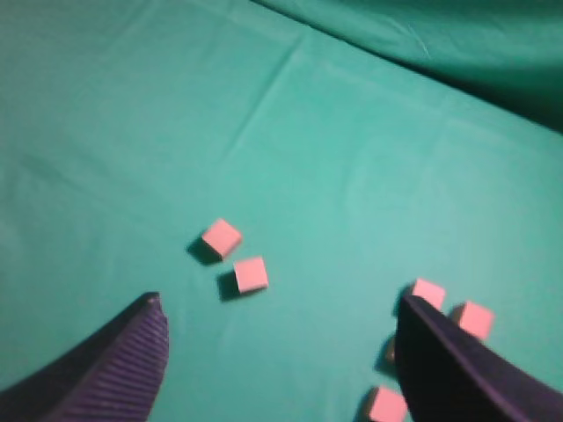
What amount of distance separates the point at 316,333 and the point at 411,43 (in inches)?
15.65

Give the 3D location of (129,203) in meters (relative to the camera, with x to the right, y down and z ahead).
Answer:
(-0.174, 0.010, 0.489)

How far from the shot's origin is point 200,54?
58.0cm

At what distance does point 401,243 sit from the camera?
1.610ft

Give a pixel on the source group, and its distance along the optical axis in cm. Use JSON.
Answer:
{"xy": [476, 320], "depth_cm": 43.4}

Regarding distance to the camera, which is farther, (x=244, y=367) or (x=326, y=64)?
(x=326, y=64)

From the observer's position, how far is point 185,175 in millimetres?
507

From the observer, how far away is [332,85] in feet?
1.877

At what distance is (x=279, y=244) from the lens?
481 millimetres

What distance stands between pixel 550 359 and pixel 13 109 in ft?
2.201

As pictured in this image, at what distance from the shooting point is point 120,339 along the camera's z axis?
88 mm

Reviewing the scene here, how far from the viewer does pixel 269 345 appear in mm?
440

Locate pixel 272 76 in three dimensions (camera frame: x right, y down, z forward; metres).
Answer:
(-0.015, -0.156, 0.571)

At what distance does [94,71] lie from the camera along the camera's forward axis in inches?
22.08

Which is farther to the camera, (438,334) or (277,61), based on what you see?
(277,61)

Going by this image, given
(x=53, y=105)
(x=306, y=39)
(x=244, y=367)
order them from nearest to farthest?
(x=244, y=367) < (x=53, y=105) < (x=306, y=39)

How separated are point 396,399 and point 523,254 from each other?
227 millimetres

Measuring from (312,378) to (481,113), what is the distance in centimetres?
39.3
